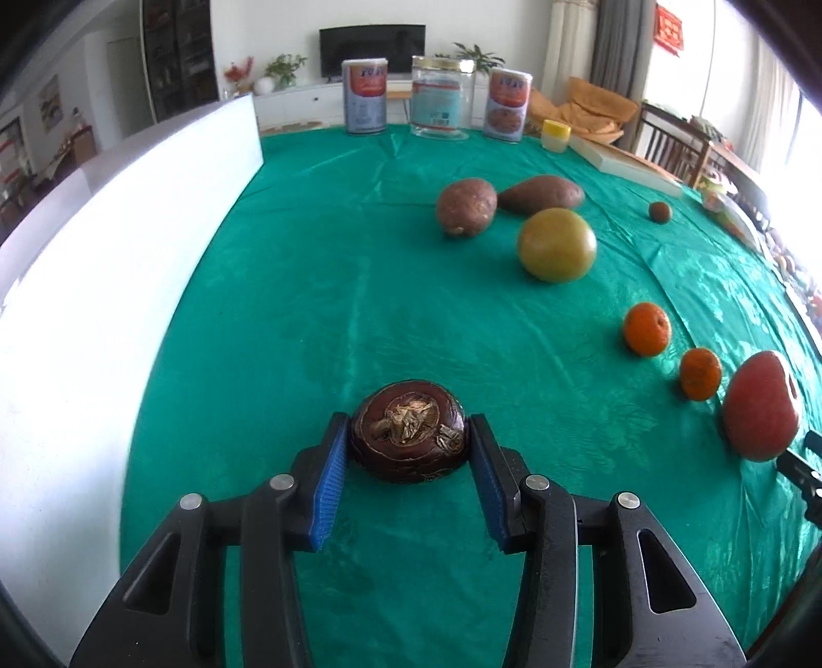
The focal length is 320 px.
> An arrow in the image starts at the yellow-green fruit at (555, 244) and ends at the dark brown round fruit at (409, 434). Ignoring vertical movement, which way does it point, left or right? Answer in JSON.
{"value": "left"}
> After turning this image 90 degrees to the left, is the yellow-green fruit at (555, 244) in the top or bottom half? Answer in JSON.
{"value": "top"}
> If an editor dragged the two together until they overlapped, respecting occlusion by depth, which of the dark brown round fruit at (409, 434) or the yellow-green fruit at (555, 244) would get covered? Answer in JSON.
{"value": "the yellow-green fruit"}
> Does reaching the yellow-green fruit at (555, 244) with the camera take a longer move than reaching the dark brown round fruit at (409, 434)? Answer in JSON.
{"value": "yes"}
